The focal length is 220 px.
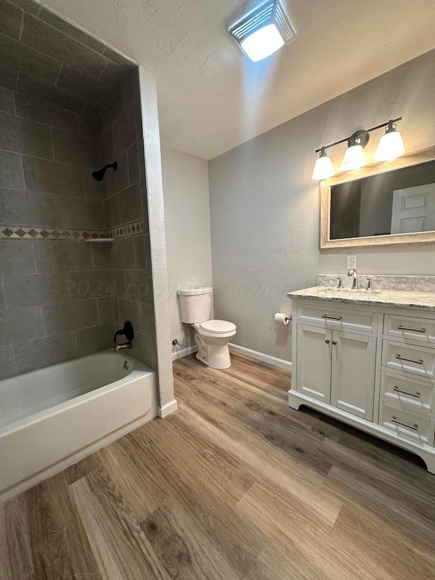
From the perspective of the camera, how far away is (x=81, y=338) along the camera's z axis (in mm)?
1928

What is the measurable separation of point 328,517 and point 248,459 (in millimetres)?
430

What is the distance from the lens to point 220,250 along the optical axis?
272 cm

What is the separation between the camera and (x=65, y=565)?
0.85 meters

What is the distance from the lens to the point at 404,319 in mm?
1186

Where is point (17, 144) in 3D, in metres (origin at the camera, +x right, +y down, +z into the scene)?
(-1.38, -1.00, 1.54)

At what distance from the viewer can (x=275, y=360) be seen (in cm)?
233

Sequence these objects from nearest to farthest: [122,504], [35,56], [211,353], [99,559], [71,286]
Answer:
1. [99,559]
2. [122,504]
3. [35,56]
4. [71,286]
5. [211,353]

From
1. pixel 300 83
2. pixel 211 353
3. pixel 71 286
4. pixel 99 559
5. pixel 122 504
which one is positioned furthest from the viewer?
pixel 211 353

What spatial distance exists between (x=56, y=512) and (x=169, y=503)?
52 centimetres

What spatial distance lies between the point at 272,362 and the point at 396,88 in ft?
7.63

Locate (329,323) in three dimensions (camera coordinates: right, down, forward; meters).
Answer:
(0.73, 0.22, 1.45)

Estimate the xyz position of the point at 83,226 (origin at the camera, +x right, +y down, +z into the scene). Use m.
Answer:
(-1.13, -0.54, 1.89)

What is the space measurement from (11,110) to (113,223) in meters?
0.91

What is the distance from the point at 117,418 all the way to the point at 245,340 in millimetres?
1537

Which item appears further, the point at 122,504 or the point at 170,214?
the point at 170,214

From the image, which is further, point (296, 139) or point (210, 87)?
point (296, 139)

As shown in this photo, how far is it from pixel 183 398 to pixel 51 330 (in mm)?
1181

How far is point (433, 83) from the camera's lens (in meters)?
1.33

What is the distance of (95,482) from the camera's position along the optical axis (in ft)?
3.86

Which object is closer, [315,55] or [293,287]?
[315,55]

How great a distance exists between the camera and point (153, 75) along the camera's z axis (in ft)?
4.79

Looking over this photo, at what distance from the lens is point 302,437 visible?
143 centimetres
